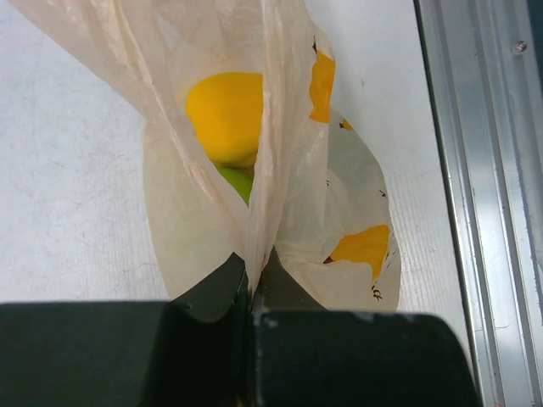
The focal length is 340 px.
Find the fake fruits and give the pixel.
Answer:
(222,114)

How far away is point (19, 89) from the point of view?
358mm

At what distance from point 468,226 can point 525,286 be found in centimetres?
7.0

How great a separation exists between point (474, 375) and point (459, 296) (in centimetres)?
7.1

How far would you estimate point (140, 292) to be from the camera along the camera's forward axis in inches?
13.20

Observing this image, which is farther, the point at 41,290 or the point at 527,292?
the point at 41,290

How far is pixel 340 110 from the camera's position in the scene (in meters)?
0.312

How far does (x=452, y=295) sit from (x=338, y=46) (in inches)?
9.96

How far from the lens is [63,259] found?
347mm

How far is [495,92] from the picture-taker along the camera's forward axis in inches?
11.68

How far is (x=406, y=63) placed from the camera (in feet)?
1.005

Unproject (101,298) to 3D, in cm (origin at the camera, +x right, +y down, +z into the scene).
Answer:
(-17.3, 9.3, 34.1)

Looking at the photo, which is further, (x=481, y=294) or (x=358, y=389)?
(x=481, y=294)

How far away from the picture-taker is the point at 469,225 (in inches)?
11.71

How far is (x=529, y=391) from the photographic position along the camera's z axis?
28.8cm

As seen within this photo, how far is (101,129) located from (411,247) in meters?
0.328

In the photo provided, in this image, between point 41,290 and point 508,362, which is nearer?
point 508,362

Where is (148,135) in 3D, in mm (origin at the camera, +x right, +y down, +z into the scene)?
(-123, -73, 337)
